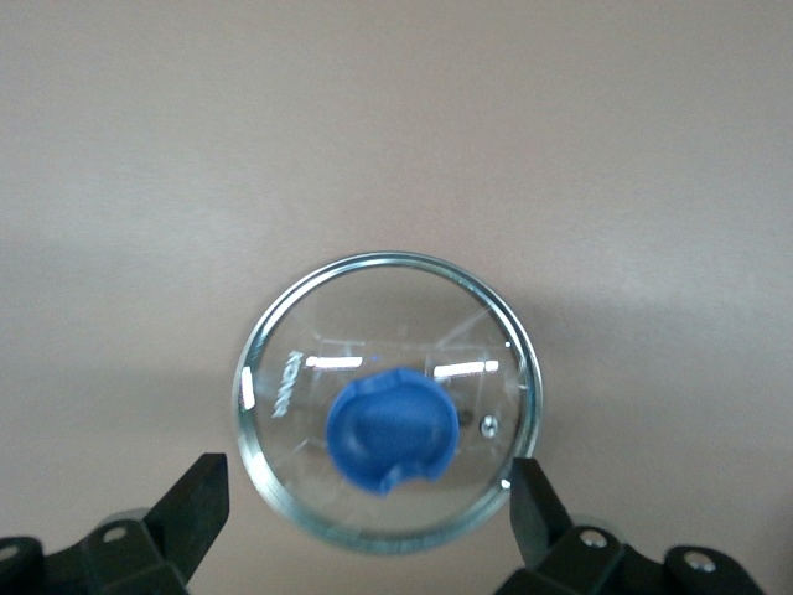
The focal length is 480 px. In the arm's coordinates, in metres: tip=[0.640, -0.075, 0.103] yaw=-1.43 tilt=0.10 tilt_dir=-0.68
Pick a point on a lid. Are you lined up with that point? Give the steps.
Lid: at (389, 391)
Going straight down, the gripper lands at: (369, 435)
Error right in the image ≈ 0.009 m
Error up in the image ≈ 0.020 m
Image right, in the arm's axes = (cos(yaw), sin(yaw)) = (cos(-1.43), sin(-1.43)) = (0.140, -0.990)
Image up, in the arm's axes = (-sin(yaw), cos(yaw)) = (0.990, 0.140)
Move = error right * image right + error up * image up = 0.009 * (0.140, -0.990) + 0.020 * (0.990, 0.140) = (0.021, -0.006) m
Target = tip + move = (0.640, -0.075) + (0.021, -0.006) = (0.661, -0.081) m
Length of the move = sqrt(0.021^2 + (-0.006)^2) = 0.022 m
Lined up (within 0.02 m)? 0.022 >= 0.02, so no
